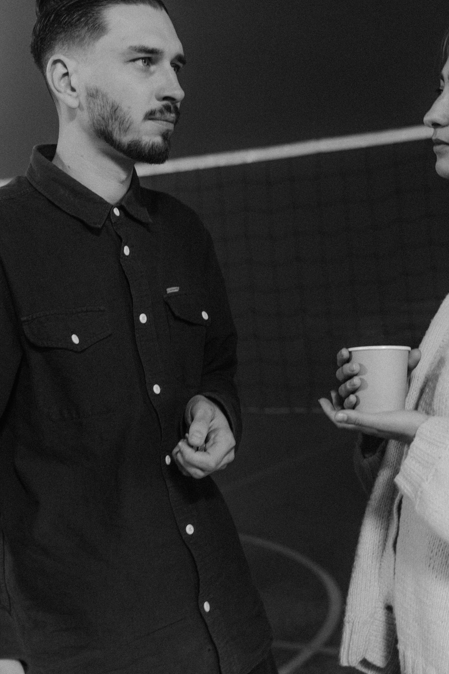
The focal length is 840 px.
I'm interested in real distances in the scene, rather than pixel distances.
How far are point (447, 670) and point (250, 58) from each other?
3181mm

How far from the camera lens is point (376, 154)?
12.6 ft

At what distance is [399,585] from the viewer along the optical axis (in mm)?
1326

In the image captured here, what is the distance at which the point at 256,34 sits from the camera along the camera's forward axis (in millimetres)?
3810

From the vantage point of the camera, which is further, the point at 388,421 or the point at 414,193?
the point at 414,193

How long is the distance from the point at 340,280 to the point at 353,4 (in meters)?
1.20

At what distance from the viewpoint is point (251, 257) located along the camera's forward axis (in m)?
4.13

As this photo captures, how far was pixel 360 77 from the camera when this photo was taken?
3750 millimetres

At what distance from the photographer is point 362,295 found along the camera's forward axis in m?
3.91

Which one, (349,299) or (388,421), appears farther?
(349,299)

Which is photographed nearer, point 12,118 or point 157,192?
point 157,192

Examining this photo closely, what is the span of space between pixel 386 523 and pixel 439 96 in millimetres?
772

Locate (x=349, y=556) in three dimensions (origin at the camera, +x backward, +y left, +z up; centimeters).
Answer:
(-390, -58, -102)

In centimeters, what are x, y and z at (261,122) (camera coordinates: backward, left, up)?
(-400, -17, 101)

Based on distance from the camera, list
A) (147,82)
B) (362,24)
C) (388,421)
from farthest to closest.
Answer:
(362,24) → (147,82) → (388,421)

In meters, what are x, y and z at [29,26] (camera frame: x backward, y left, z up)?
(-3.85, 0.89, 1.42)

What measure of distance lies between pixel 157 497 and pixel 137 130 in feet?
2.08

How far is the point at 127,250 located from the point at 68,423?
1.08ft

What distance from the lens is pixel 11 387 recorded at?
1.31 metres

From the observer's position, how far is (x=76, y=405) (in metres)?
1.36

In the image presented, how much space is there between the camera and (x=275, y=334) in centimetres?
413

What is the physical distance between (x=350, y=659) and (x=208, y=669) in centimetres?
25

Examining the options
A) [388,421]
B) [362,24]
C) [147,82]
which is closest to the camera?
[388,421]
